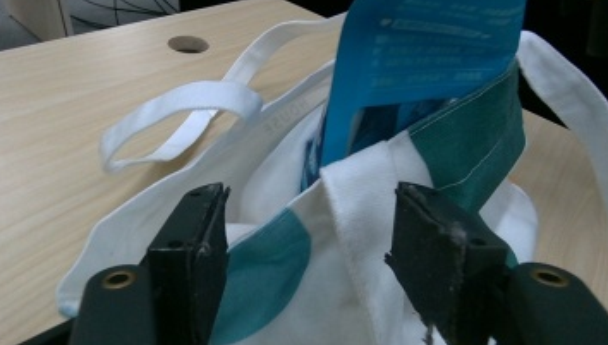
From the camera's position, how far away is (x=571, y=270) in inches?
11.96

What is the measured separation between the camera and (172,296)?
0.232 ft

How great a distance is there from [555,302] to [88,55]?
0.46 metres

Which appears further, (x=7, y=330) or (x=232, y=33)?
(x=232, y=33)

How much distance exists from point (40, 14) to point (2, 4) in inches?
20.68

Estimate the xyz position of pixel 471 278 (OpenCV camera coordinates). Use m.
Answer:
(0.032, 0.021, 0.073)

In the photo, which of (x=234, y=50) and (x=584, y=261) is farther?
(x=234, y=50)

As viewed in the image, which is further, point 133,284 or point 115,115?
point 115,115

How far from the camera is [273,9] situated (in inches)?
24.31

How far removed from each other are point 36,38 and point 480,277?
2.30m

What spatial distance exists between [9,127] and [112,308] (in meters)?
0.32

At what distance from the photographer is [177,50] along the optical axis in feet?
1.47

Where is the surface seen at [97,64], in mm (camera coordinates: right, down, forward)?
(-222, -116, 388)

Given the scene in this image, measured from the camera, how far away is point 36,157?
0.27 metres

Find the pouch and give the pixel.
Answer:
[435,36]

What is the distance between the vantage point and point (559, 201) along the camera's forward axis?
0.37 metres

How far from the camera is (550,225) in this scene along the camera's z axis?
13.38 inches

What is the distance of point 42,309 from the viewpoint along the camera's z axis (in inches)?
7.57
